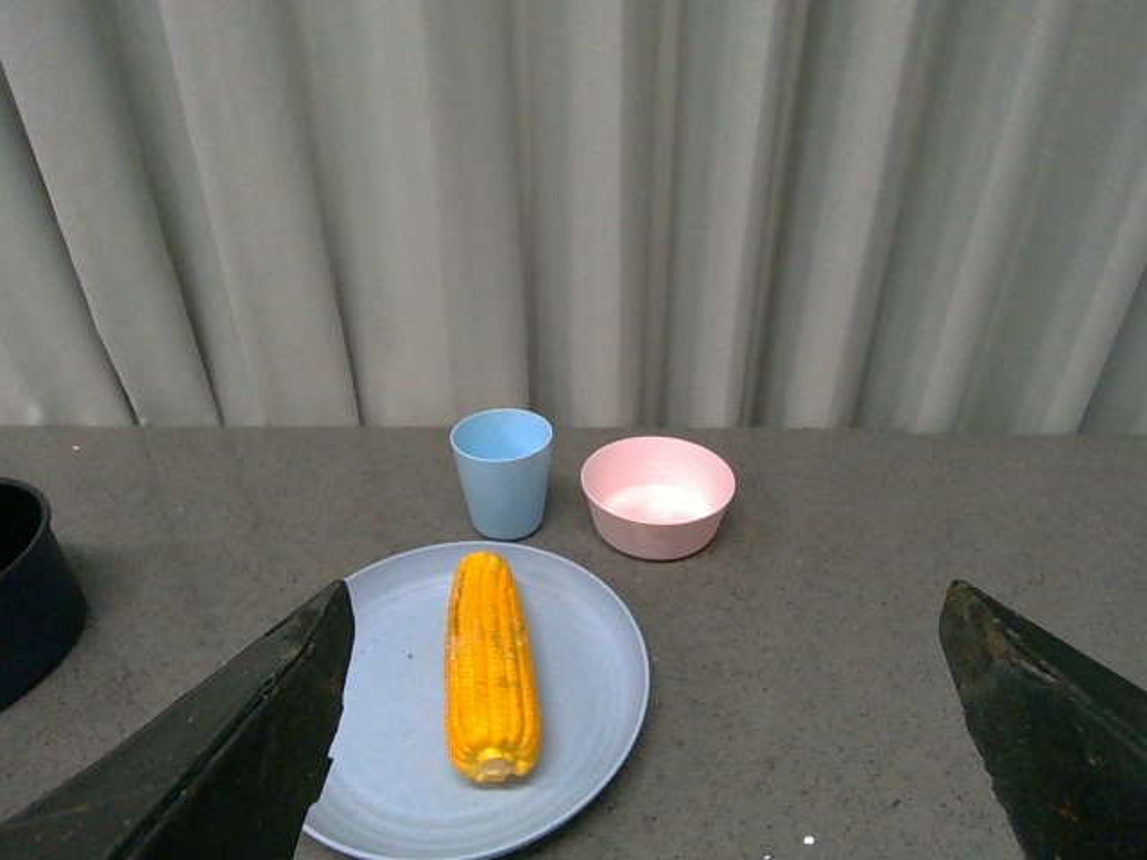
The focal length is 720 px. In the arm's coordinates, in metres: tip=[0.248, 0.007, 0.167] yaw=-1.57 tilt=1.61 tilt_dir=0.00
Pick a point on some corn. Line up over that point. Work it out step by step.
Corn: at (491, 663)
Going straight down, the gripper lands: below the image
Error right in the image ≈ -0.059 m
Error up in the image ≈ 0.208 m
Image right, in the arm's axes = (cos(yaw), sin(yaw)) = (cos(-1.57), sin(-1.57)) = (0.001, -1.000)
Image up, in the arm's axes = (-sin(yaw), cos(yaw)) = (1.000, 0.001)
Move = error right × image right + error up × image up = -0.059 × (0.001, -1.000) + 0.208 × (1.000, 0.001) = (0.208, 0.059) m
Goal = tip + move = (0.248, 0.007) + (0.208, 0.059) = (0.456, 0.066) m
Distance to move = √(0.208² + 0.059²) = 0.216 m
Lined up before the move (within 0.02 m)? 0.216 ≥ 0.02, so no
